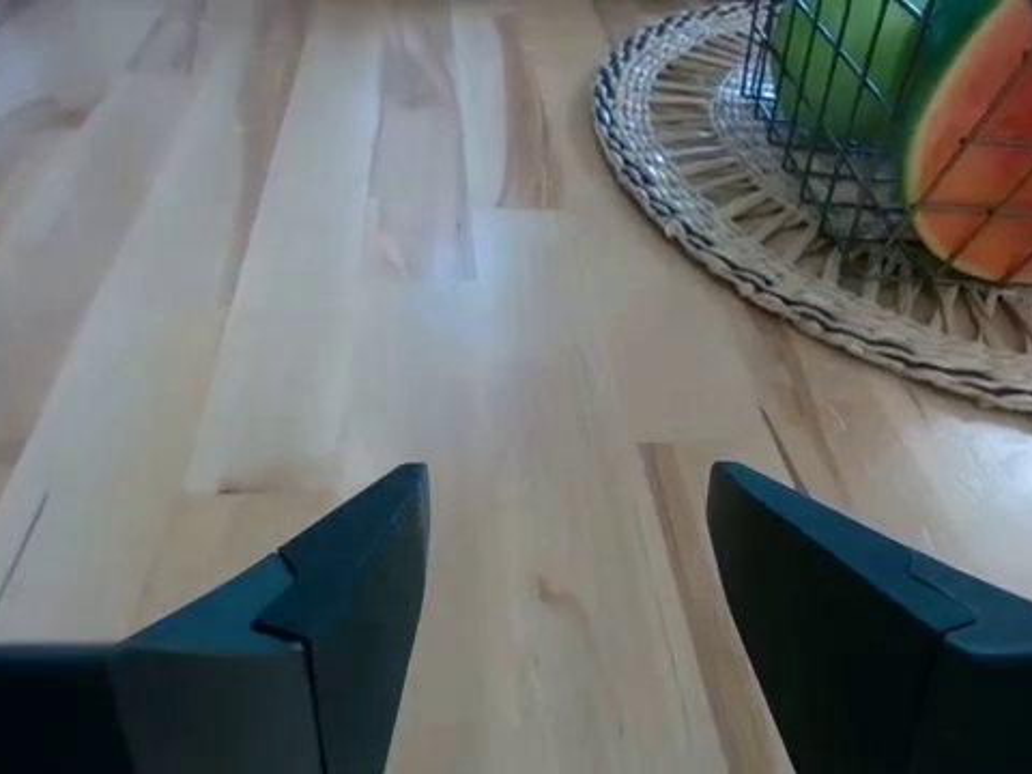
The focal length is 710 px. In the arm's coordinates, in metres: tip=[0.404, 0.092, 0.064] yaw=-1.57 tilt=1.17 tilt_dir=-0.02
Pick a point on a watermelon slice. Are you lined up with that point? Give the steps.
Watermelon slice: at (1024, 149)
Going straight down, the gripper lands at: (545, 700)
Gap right in the image ~ 0.154 m
Gap up in the image ~ 0.149 m
Image right, in the arm's axes = (cos(yaw), sin(yaw)) = (cos(-1.57), sin(-1.57)) = (0.001, -1.000)
Image up, in the arm's axes = (-sin(yaw), cos(yaw)) = (1.000, 0.001)
Move = gap right * image right + gap up * image up = 0.154 * (0.001, -1.000) + 0.149 * (1.000, 0.001) = (0.149, -0.154) m
Target = tip + move = (0.404, 0.092) + (0.149, -0.154) = (0.553, -0.062) m
Length of the move = sqrt(0.149**2 + (-0.154)**2) = 0.214 m
Lined up (within 0.02 m)? 0.214 >= 0.02, so no
